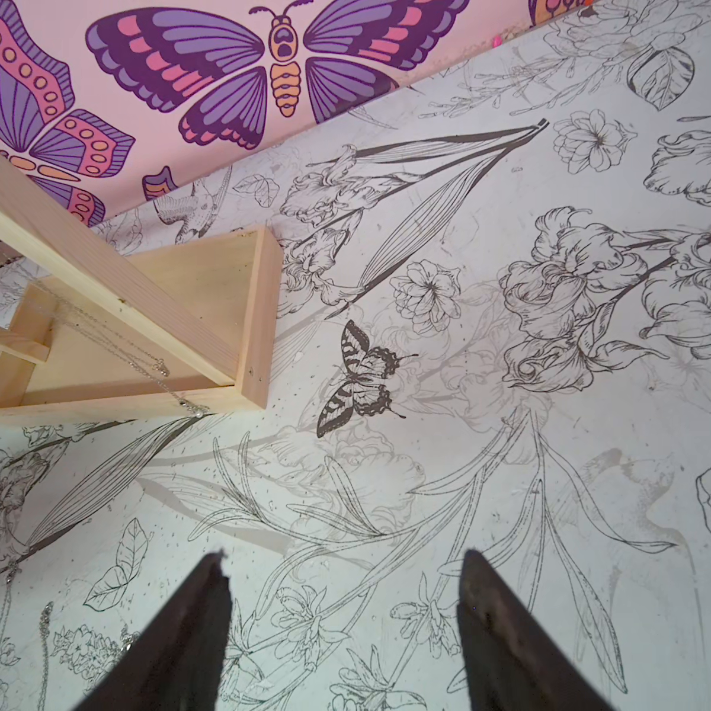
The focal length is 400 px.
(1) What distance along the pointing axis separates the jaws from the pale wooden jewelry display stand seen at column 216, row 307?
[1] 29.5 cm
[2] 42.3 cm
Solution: 1
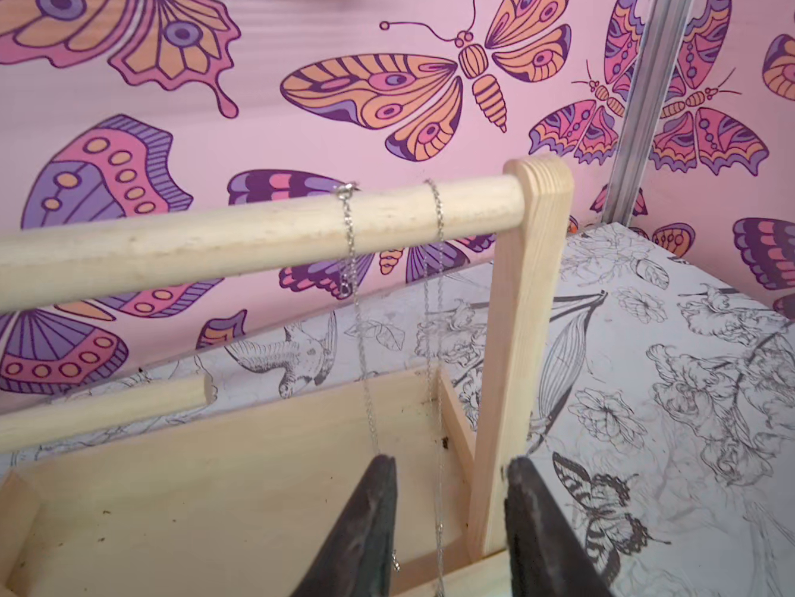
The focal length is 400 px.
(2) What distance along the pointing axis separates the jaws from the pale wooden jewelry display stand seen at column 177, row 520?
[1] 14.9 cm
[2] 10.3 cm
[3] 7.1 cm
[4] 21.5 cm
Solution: 2
